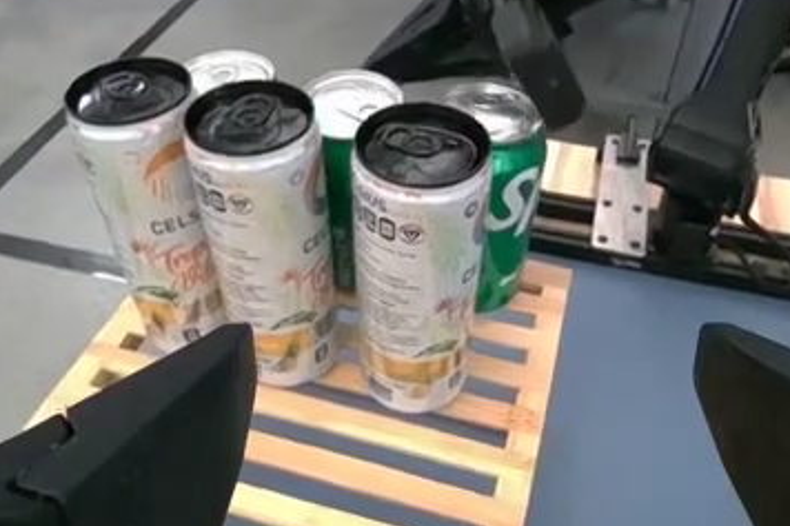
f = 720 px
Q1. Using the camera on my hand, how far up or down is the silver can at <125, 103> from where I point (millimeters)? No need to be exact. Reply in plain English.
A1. 2 millimeters up in the tool frame.

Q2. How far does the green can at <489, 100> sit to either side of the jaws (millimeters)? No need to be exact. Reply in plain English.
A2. Around 26 millimeters right.

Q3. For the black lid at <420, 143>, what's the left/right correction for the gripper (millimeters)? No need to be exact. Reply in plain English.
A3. For the black lid at <420, 143>: 7 millimeters left.

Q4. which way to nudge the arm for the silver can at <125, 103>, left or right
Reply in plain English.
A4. That's left.

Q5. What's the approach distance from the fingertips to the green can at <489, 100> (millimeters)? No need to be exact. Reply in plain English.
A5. The green can at <489, 100>: 240 millimeters.

